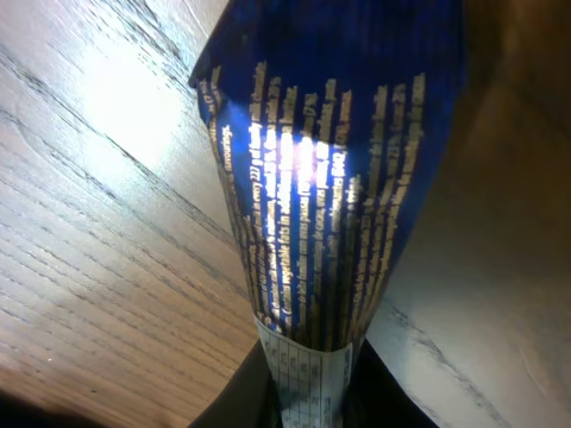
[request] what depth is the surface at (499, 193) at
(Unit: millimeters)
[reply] ~82 millimeters.
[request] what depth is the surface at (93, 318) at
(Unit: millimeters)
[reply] ~120 millimeters.
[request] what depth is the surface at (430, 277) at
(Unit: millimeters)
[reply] ~97 millimeters.
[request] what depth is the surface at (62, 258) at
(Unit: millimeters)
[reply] ~106 millimeters.
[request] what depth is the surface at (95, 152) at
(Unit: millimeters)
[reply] ~86 millimeters.
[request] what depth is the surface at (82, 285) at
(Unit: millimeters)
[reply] ~112 millimeters.
